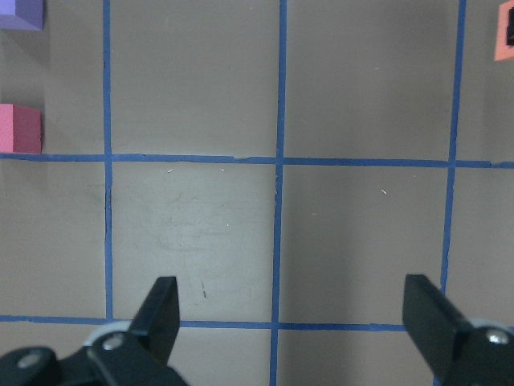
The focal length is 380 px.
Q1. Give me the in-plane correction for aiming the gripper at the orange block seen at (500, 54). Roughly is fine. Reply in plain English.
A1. Lining the jaws up with the orange block seen at (500, 54) requires a translation of 0.24 m to the right and 0.13 m up.

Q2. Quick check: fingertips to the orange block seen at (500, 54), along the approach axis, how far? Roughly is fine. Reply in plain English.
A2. Only counting the approach direction, the orange block seen at (500, 54) is forward of the fingertip plane by 0.28 m.

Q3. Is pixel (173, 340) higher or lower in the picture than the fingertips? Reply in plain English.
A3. In the picture, pixel (173, 340) appears lower than the fingertips.

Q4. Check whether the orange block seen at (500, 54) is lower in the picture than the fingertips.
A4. No.

